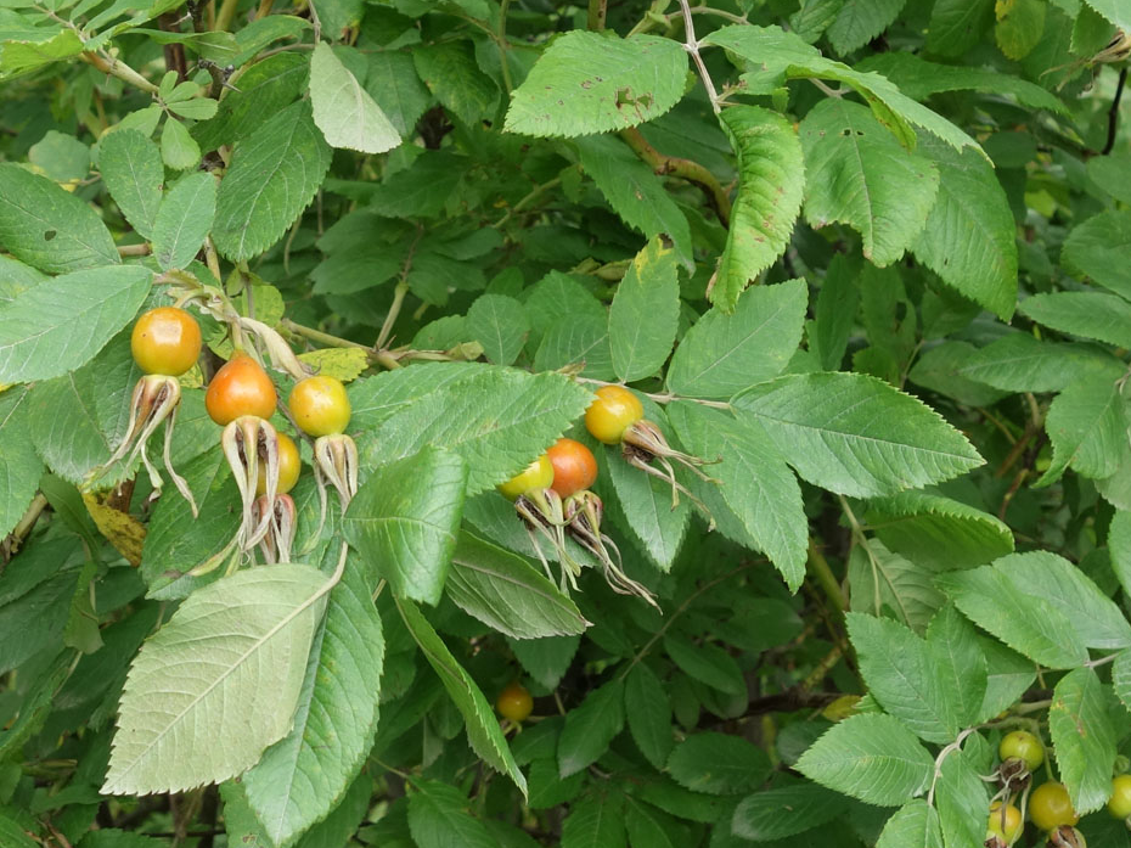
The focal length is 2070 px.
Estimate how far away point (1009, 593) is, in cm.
79.3
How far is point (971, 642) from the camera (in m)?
0.79
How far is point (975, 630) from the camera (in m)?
0.80
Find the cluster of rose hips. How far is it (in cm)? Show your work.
Location: (242, 431)
Edges: (128, 342), (343, 506)
Apparent size = sqrt((343 - 128)^2 + (506 - 342)^2) = 270 px
Real size ≈ 8.1 cm
Depth = focal length * real size / apparent size = 2070 * 8.1 / 270 = 62.1 cm
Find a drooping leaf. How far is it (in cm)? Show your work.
Location: (217, 681)
Edges: (124, 793), (311, 566)
Apparent size = sqrt((311 - 124)^2 + (793 - 566)^2) = 294 px
Real size ≈ 8.3 cm
Depth = focal length * real size / apparent size = 2070 * 8.3 / 294 = 58.4 cm
